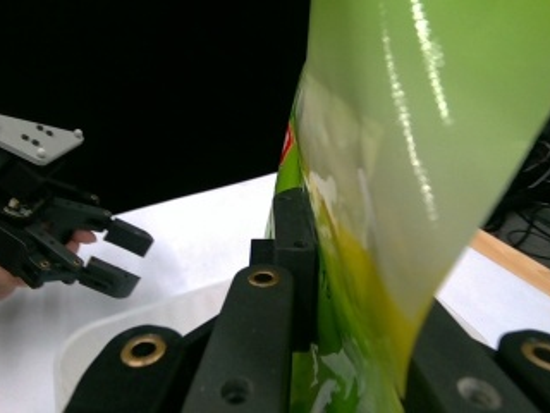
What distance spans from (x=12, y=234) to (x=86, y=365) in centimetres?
10.4

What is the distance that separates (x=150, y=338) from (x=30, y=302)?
0.382 meters

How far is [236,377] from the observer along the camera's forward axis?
2.01 inches

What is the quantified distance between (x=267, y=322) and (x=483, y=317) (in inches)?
14.62

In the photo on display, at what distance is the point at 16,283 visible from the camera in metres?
0.280

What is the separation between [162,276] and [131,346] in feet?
1.162

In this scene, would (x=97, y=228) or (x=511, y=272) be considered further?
(x=511, y=272)

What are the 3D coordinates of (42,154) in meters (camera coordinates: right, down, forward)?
(-0.160, -0.036, 0.255)

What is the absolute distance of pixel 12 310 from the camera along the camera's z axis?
356 mm

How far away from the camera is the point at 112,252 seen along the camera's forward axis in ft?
1.395

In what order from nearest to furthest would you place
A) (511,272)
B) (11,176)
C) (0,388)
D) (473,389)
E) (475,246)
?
(473,389)
(11,176)
(0,388)
(511,272)
(475,246)

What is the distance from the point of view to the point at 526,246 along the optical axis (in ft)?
4.987

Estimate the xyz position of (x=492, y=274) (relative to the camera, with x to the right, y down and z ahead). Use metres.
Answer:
(0.240, 0.075, 0.412)

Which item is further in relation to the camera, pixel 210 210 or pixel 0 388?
pixel 210 210

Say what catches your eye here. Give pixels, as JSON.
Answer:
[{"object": "glossy green bag", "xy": [389, 172]}]

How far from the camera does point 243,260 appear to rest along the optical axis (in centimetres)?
41.7

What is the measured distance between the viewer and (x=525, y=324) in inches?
13.92

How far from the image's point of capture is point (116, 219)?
331mm
